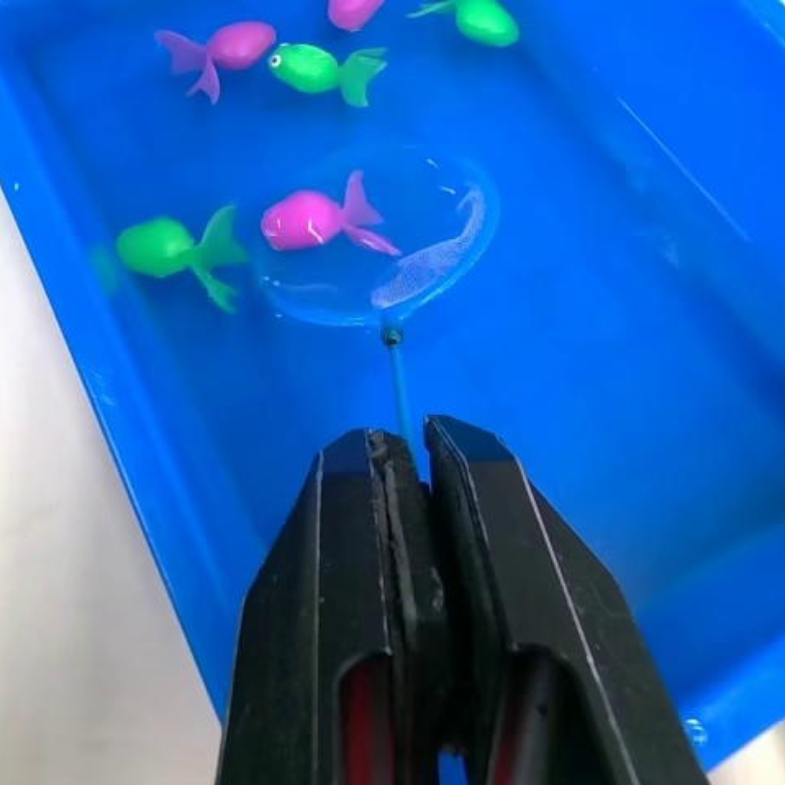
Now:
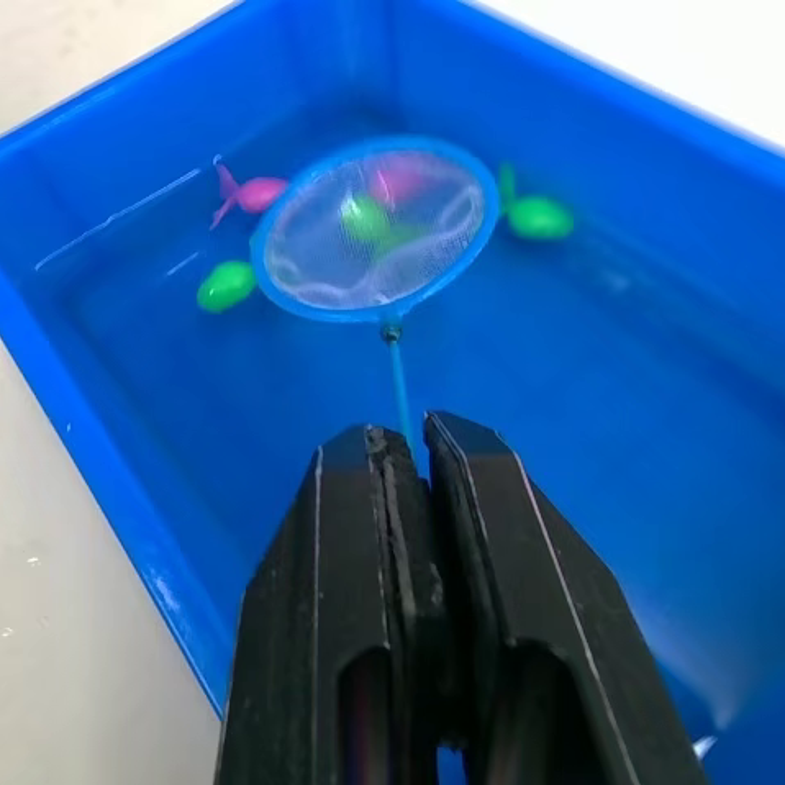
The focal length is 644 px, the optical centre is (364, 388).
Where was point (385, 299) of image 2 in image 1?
moved
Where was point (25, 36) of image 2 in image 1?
out of view
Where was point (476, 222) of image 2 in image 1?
moved
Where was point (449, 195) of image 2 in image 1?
moved
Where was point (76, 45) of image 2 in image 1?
out of view
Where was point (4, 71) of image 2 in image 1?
out of view
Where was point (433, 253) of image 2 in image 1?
moved
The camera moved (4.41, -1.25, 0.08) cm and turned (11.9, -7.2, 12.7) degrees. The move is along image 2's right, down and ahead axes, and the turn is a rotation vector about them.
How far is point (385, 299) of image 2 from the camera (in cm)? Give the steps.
In image 1: it moved, so can't triangulate
Depth ≈ 17.6 cm
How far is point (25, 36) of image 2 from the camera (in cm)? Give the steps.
In image 1: out of view, so can't triangulate
Depth ≈ 40.4 cm
